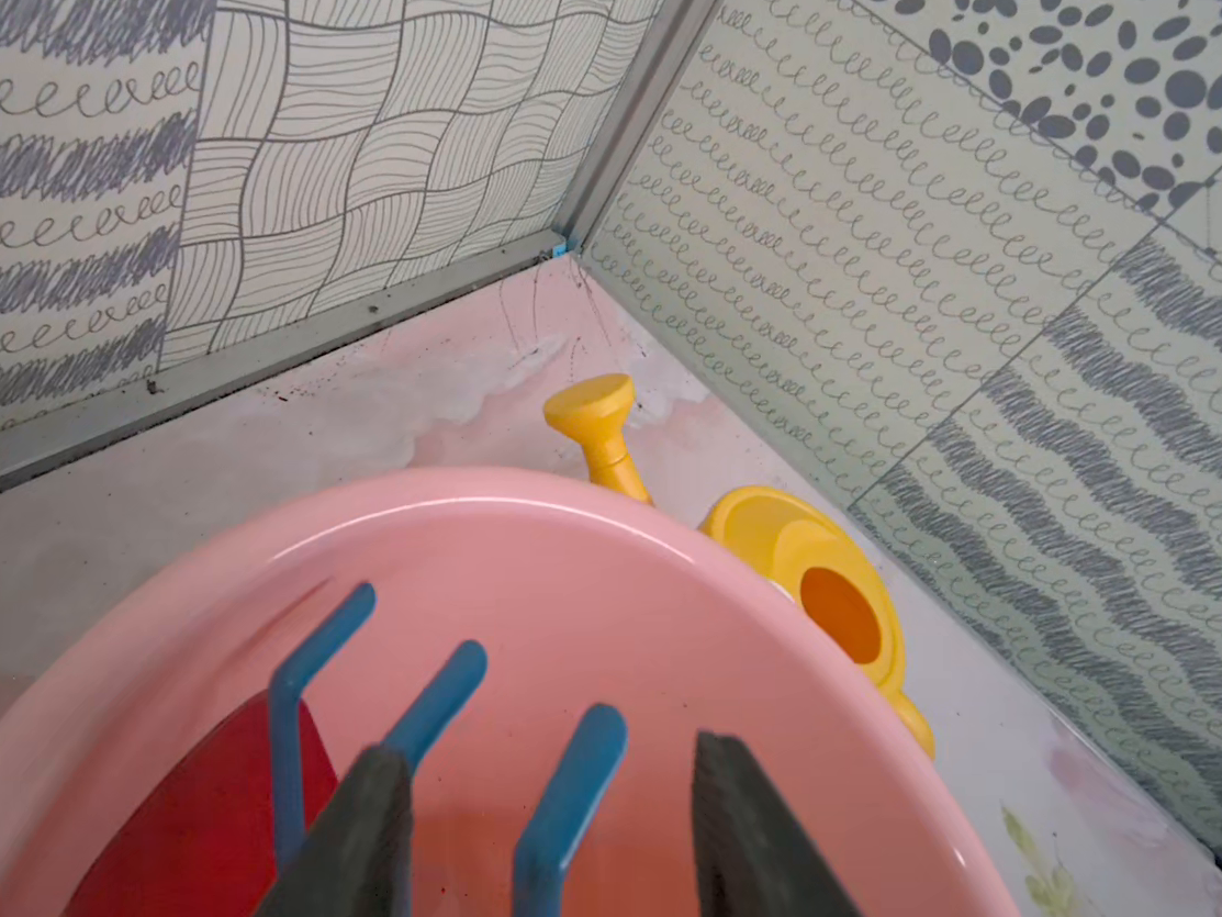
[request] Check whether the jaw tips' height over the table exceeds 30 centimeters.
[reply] no
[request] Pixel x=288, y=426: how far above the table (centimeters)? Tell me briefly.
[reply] Pixel x=288, y=426 is 0.0 centimeters above the table.
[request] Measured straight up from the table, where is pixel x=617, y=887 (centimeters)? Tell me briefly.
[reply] Pixel x=617, y=887 is 7.7 centimeters above the table.
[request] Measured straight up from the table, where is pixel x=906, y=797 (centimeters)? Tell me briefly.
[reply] Measured up from the table, pixel x=906, y=797 is at 17.8 centimeters.
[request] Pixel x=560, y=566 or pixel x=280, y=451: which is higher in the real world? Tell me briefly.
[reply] Of pixel x=560, y=566 and pixel x=280, y=451, pixel x=560, y=566 is higher.
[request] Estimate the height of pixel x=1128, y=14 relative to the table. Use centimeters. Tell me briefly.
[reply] Measured up from the table, pixel x=1128, y=14 is at 32.8 centimeters.
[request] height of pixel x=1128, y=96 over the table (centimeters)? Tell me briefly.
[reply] Relative to the table, the height of pixel x=1128, y=96 is 29.7 centimeters.
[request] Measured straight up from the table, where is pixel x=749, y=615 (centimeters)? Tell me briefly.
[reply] Relative to the table, the height of pixel x=749, y=615 is 18.0 centimeters.
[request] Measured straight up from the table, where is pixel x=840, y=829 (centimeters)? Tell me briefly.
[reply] Measured up from the table, pixel x=840, y=829 is at 15.9 centimeters.
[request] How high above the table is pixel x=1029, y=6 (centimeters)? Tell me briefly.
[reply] Measured up from the table, pixel x=1029, y=6 is at 30.6 centimeters.
